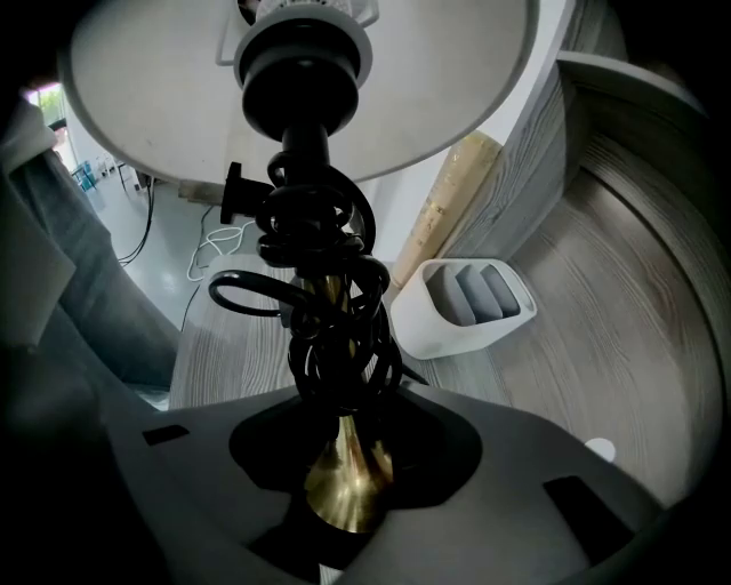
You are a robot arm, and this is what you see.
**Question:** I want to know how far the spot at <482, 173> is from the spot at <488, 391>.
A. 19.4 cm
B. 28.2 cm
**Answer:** B.

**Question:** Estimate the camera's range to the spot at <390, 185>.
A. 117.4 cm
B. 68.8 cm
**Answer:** B.

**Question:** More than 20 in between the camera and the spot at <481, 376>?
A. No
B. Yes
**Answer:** A.

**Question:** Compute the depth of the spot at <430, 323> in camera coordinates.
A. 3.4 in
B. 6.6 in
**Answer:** B.

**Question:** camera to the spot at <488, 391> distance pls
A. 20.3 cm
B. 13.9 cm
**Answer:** A.

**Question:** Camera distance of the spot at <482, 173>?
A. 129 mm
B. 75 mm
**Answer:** A.

